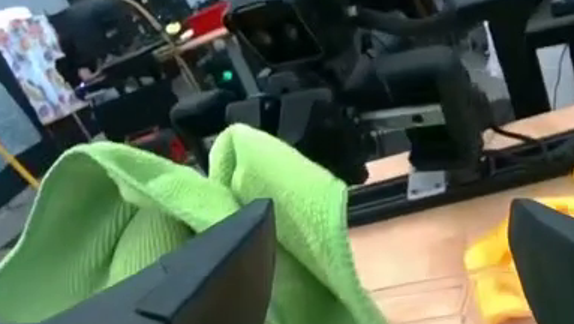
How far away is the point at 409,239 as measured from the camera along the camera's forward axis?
584 mm

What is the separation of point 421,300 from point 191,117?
0.31 metres

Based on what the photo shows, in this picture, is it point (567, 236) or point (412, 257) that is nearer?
point (567, 236)

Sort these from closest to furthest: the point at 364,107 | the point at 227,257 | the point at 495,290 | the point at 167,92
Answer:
1. the point at 227,257
2. the point at 364,107
3. the point at 495,290
4. the point at 167,92

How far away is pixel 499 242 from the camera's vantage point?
1.558ft

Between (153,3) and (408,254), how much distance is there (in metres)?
4.66

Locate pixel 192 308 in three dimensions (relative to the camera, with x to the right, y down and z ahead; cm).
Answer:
(-1.2, 1.9, 6.7)

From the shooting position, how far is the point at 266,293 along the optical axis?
98 mm

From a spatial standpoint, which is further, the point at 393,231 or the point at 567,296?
the point at 393,231

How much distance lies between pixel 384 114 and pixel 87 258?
14.5 centimetres

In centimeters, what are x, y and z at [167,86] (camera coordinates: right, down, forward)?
(-97.8, -63.5, 419.4)

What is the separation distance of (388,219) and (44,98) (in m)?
5.60

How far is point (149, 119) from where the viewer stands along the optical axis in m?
4.25

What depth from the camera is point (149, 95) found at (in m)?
4.20

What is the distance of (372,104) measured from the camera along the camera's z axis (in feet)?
0.81

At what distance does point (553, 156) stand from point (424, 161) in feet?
1.28

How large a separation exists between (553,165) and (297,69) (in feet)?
1.36

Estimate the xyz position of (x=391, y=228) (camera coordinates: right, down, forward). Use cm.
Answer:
(13.6, 8.6, 62.0)

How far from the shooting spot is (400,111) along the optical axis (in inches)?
9.27

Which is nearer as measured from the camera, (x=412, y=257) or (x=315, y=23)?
(x=315, y=23)

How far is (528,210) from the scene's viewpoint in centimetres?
9.8

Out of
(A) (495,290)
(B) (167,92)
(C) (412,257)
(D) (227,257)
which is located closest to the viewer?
(D) (227,257)

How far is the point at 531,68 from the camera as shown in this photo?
0.93 metres
